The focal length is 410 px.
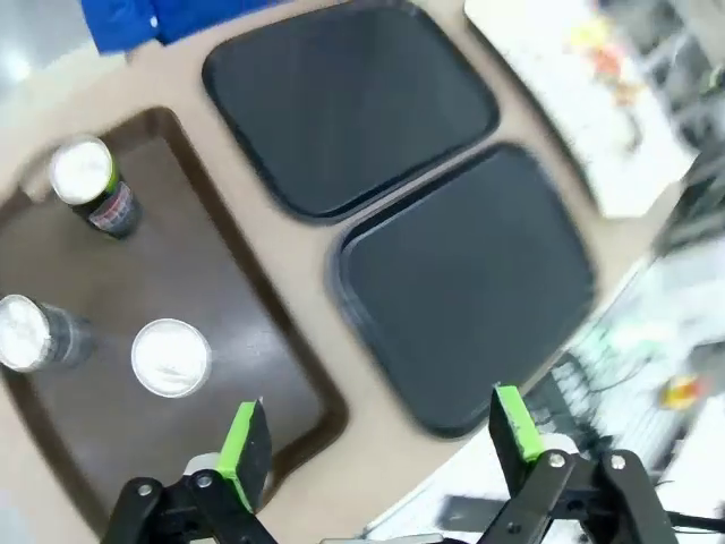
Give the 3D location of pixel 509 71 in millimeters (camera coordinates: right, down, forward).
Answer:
(224, -315, 549)

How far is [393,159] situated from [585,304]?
1.078ft

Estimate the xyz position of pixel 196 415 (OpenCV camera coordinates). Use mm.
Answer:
(-156, 129, 349)

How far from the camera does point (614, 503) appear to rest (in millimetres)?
72

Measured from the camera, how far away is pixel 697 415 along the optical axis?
75.9 centimetres

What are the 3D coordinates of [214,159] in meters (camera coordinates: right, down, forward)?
(-0.156, -0.124, 0.401)

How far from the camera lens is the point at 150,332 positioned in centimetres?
24.7

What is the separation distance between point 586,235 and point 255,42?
525mm

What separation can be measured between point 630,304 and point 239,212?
805 mm

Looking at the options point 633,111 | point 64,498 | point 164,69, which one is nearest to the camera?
point 64,498

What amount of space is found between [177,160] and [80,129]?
0.13 m

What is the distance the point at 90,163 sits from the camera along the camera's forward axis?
0.25 m

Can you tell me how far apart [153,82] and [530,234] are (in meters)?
0.50

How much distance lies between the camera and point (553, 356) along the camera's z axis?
0.49m

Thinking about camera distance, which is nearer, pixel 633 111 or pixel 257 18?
pixel 257 18

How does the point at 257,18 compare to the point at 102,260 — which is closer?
the point at 102,260

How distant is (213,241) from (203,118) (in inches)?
5.66

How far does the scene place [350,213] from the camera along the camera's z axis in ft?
1.42

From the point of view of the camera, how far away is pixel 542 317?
0.49 m

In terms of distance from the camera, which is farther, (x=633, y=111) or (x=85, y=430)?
(x=633, y=111)

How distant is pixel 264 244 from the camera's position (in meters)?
0.40

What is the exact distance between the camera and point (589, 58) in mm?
564

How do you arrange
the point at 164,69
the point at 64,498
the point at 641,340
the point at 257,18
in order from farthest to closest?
1. the point at 641,340
2. the point at 257,18
3. the point at 164,69
4. the point at 64,498
